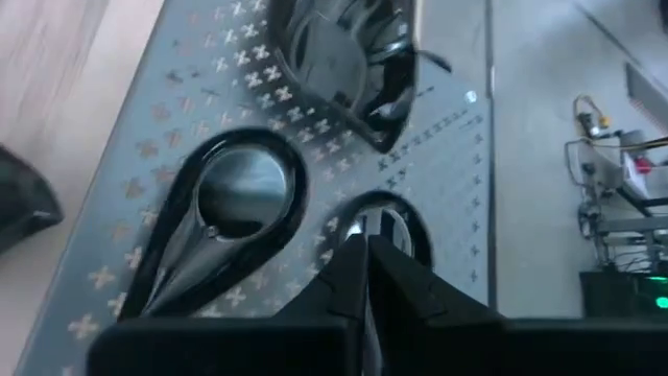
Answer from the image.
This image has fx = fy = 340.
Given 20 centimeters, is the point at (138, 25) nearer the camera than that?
no
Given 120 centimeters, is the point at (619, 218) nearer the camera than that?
no
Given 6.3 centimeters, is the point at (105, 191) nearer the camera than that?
no
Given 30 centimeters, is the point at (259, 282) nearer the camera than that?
yes
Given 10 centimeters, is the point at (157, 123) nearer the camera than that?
no
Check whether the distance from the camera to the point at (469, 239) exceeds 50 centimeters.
no
